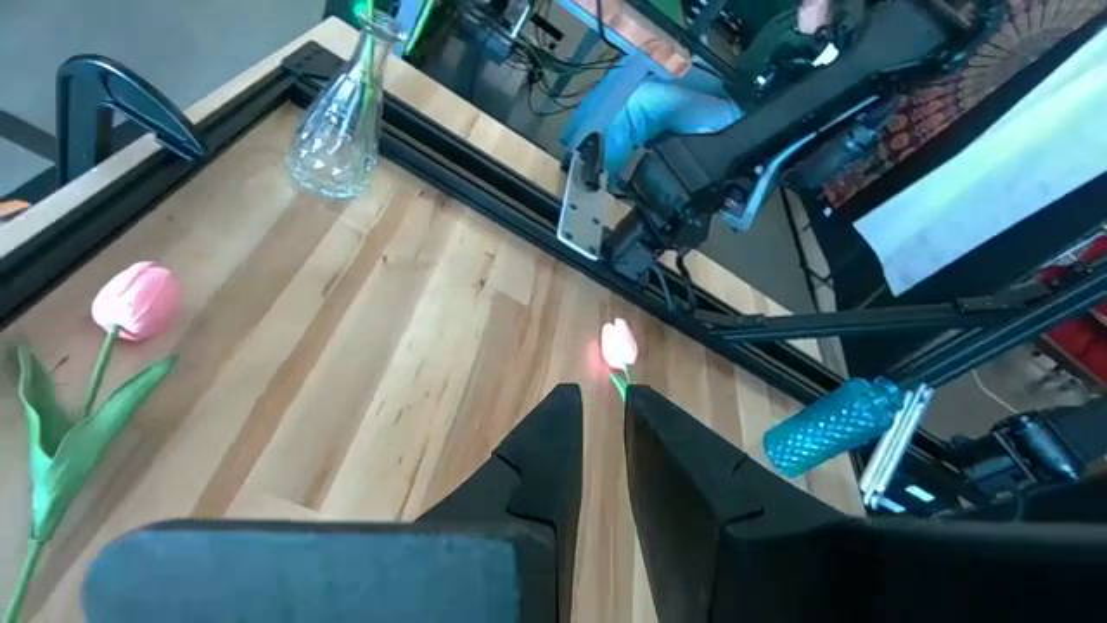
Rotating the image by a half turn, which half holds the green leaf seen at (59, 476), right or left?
Right.

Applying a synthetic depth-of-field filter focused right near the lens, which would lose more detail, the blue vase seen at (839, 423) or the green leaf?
The blue vase.

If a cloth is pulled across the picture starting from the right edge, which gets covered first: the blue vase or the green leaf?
The blue vase.

